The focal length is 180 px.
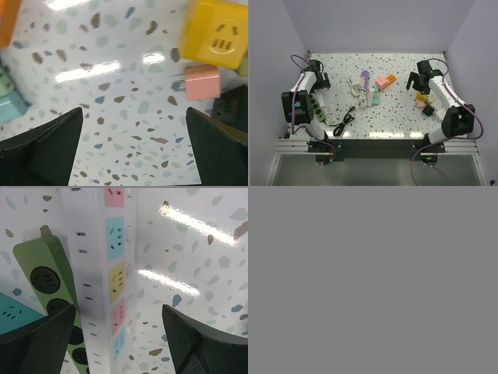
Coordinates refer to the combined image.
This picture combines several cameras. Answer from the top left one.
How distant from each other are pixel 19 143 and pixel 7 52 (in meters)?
0.262

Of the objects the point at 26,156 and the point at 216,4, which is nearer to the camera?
the point at 26,156

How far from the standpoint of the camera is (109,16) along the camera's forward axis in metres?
0.233

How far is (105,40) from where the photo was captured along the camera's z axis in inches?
9.84

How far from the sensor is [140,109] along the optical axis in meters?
0.293

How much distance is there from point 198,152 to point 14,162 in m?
0.103

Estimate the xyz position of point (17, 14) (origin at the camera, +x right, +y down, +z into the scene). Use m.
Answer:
(-0.145, -0.107, 0.255)

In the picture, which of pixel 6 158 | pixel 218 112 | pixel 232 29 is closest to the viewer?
pixel 6 158

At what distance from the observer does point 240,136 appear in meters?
0.085

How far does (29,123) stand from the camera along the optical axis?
35.4 centimetres

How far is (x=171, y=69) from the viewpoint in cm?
25.2

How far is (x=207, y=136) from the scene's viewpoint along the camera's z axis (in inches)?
4.05

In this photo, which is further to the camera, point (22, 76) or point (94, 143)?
point (94, 143)

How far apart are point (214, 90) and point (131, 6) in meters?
0.148

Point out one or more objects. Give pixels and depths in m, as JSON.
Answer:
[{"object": "pink plug", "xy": [202, 81], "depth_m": 0.223}, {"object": "yellow socket cube", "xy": [220, 30], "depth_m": 0.163}]

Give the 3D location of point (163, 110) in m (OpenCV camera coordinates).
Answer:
(0.063, 0.027, 0.286)

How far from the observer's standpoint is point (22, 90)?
0.319 metres

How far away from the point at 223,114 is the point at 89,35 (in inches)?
7.93
